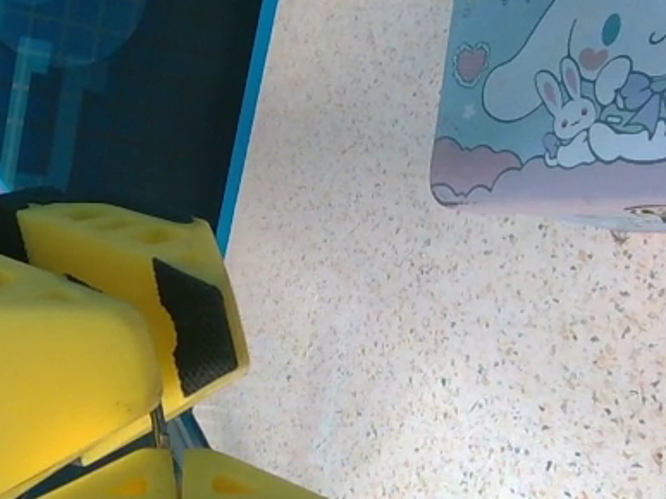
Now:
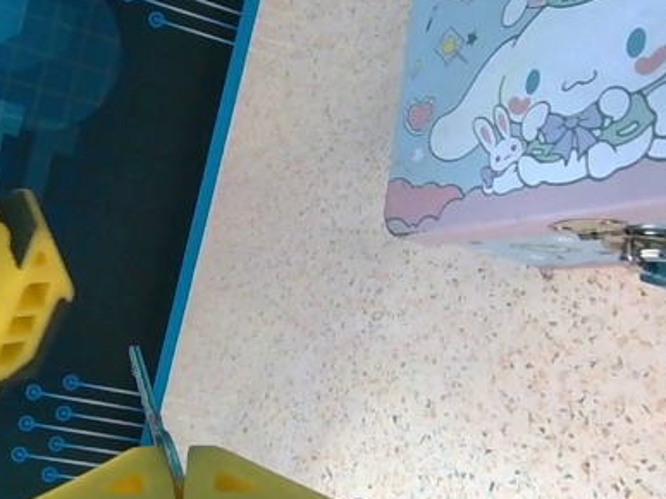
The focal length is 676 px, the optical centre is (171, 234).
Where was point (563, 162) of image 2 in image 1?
[647, 135]
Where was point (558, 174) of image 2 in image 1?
[640, 149]
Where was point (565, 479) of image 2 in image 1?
[632, 468]
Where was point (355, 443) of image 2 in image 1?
[401, 402]
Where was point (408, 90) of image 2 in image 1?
[458, 32]
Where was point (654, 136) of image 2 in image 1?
out of view
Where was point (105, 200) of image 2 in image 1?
[140, 136]
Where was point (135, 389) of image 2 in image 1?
hidden
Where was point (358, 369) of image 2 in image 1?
[405, 325]
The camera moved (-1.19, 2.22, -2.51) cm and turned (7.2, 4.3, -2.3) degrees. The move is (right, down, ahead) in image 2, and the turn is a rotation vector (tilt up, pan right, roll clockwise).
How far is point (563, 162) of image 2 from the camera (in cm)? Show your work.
Same point in image 1: (647, 135)
Lens distortion: too large to triangulate
Estimated depth: about 19.4 cm
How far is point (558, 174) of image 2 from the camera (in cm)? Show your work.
Same point in image 1: (640, 149)
Lens distortion: small
Corrected for the turn = (640, 149) rotated by (-7.2, -4.3, 2.3) degrees = (567, 253)
Shift in y = 253 - 174 = 79 px
Pixels from centre = 253 - 234 = 19 px
Depth = (focal length * move down - pixels from centre * move ahead) / shift = (676 * 2.22 - 19 * (-2.51)) / 79 = (1500.72 - (-47.69)) / 79 = 1548.41 / 79 = 19.6 cm
